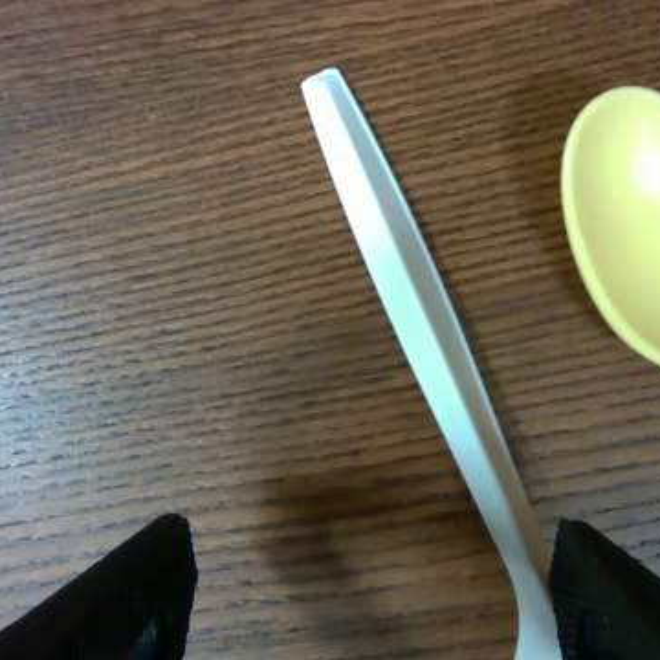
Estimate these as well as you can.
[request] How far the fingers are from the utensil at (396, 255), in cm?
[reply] 5.0
